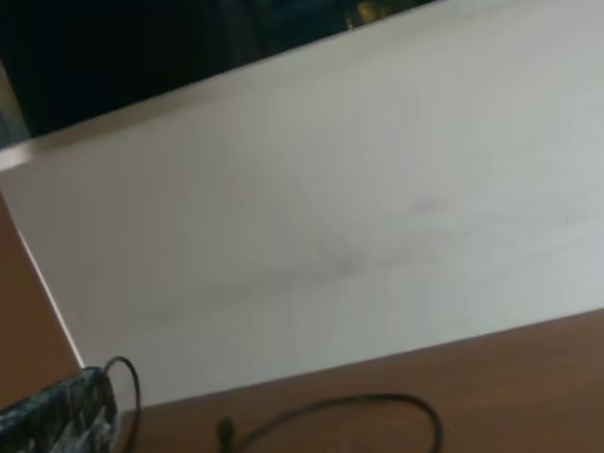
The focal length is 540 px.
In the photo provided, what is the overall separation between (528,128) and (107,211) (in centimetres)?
52.4

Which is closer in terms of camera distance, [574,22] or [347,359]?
[574,22]

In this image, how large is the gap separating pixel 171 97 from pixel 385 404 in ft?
1.41

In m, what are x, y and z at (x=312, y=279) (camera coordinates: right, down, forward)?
(0.016, 0.065, 0.668)

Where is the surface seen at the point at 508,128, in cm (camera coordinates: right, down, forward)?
(22.6, -10.8, 56.2)

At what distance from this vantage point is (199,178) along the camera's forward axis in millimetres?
679

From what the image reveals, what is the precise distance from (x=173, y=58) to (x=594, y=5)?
1.638ft

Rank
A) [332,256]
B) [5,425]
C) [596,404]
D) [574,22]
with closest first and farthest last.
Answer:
[5,425], [596,404], [574,22], [332,256]

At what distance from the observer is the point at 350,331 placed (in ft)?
2.20

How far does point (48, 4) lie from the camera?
0.73m

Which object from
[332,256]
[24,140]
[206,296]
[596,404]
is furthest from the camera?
[24,140]

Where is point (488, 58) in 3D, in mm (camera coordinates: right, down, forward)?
(200, -181, 552)

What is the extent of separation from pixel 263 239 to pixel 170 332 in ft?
0.61

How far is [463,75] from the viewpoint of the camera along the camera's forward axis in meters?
0.56

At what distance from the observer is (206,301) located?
0.71 metres

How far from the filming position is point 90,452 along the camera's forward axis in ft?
0.31

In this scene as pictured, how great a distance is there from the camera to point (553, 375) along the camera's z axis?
49.5 centimetres

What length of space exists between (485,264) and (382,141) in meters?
0.19

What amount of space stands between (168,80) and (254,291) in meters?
0.29

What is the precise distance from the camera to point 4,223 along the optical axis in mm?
742

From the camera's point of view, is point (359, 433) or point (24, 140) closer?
point (359, 433)

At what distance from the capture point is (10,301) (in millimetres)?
719

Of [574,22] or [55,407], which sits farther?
[574,22]
